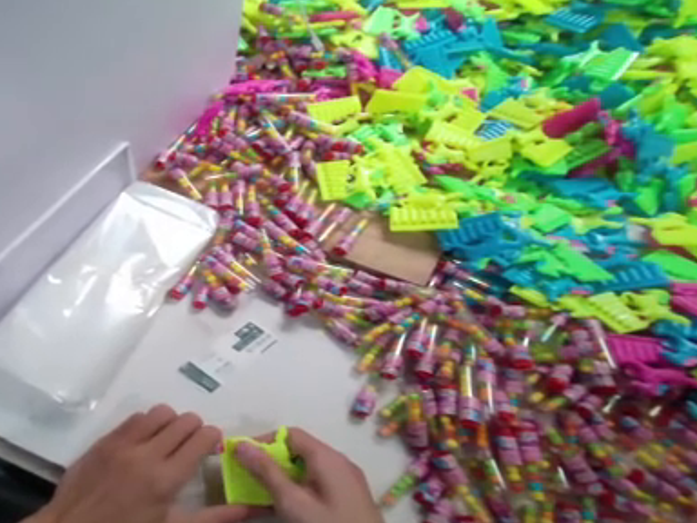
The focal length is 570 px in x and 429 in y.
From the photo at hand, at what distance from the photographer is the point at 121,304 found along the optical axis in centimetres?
42.2

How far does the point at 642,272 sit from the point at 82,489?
0.512 metres

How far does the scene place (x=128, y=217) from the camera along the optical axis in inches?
18.24

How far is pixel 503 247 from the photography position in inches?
21.91

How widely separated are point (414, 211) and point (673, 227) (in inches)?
9.80

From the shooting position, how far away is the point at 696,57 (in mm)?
733

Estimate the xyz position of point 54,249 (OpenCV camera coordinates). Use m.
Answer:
(-0.230, -0.013, 0.414)

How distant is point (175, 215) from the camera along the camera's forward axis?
0.484 meters

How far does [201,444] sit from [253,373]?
10.2cm

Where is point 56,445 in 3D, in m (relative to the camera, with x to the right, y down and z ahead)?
(-0.205, 0.179, 0.372)

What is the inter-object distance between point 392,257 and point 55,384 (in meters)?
0.318

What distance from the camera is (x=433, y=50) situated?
2.312 ft

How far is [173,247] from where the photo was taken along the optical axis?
468 millimetres

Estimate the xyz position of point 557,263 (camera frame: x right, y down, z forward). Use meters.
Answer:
(0.167, 0.002, 0.574)

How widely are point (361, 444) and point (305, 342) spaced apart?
107 mm

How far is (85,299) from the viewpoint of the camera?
410 millimetres

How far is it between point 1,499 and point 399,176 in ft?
1.675

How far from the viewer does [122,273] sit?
1.425ft
